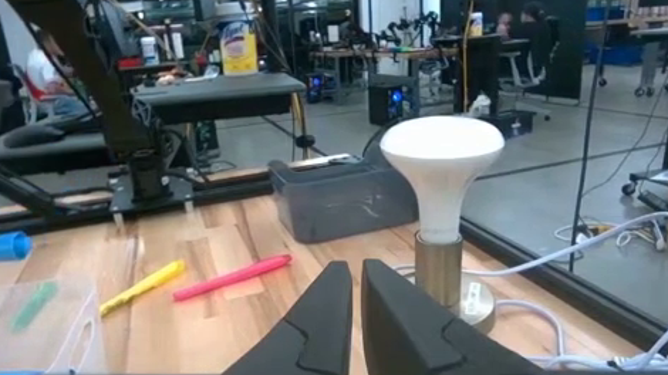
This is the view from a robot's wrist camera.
Question: If a robot misplaced the lamp at (441, 148) onto the pink marker at (277, 262)'s location, which direction in the image fixes it, left or right?
a: left
b: right
Answer: b

Question: With x increasing toward the image's left edge, which of the lamp at (441, 148) or the pink marker at (277, 262) has the larger x?
a: the lamp
b: the pink marker
Answer: b

Question: With one ping from a sonar on the camera, would it pick up the echo off the pink marker at (277, 262) before the one off the lamp at (441, 148)?
a: yes
b: no
Answer: b

Question: In top-left-origin pixel coordinates, would checking whether the y of the pink marker at (277, 262) is below the y of the lamp at (441, 148) numerically return true?
a: no
b: yes
Answer: a

